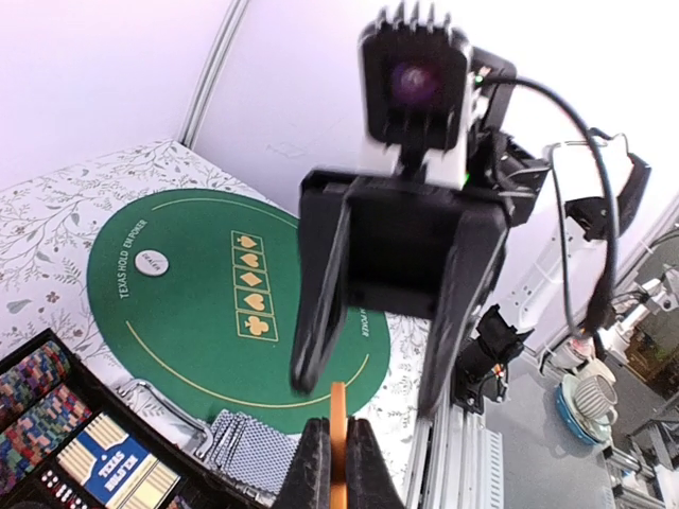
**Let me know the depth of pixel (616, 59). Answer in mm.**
478 mm

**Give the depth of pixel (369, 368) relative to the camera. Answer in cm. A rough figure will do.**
51 cm

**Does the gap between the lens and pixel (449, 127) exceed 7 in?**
nope

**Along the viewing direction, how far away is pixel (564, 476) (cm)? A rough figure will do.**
49 cm

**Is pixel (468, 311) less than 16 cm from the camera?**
yep

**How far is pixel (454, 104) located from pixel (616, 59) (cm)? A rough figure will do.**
68 cm

